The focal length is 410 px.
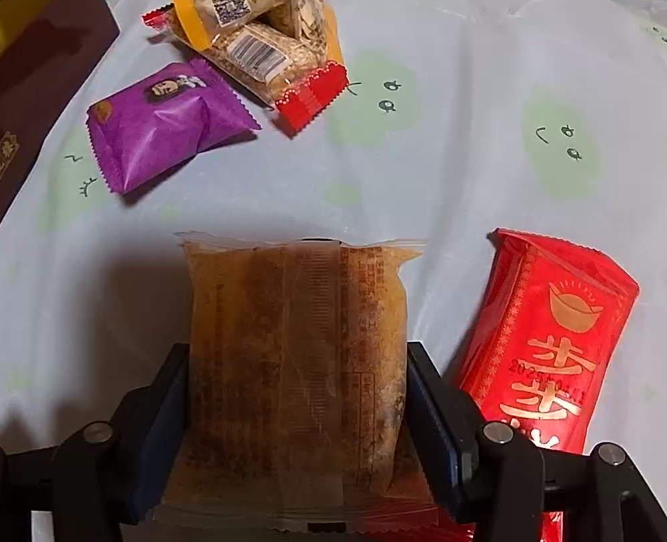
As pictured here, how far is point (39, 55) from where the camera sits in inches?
5.62

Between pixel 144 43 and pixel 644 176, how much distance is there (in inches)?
11.21

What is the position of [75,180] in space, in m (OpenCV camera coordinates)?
(-0.112, -0.039, 0.151)

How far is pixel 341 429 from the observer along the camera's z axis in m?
0.094

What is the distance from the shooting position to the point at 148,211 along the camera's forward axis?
5.70 inches

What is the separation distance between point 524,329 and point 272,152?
0.114m

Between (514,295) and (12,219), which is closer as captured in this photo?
(514,295)

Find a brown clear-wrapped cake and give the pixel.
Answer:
[299,379]

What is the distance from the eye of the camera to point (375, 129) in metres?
0.165

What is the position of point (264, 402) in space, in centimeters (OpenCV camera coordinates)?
(-1.7, 3.2, 9.6)

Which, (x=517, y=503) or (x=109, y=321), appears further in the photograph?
(x=109, y=321)

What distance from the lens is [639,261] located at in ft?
0.461

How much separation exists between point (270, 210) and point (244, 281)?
0.150 feet

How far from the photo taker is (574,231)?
14.6 centimetres

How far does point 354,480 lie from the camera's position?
0.299 ft

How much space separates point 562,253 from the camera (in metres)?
0.130

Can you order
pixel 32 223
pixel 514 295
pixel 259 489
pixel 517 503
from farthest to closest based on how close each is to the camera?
pixel 32 223 > pixel 514 295 > pixel 259 489 > pixel 517 503

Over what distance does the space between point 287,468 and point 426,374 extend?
1.67 inches
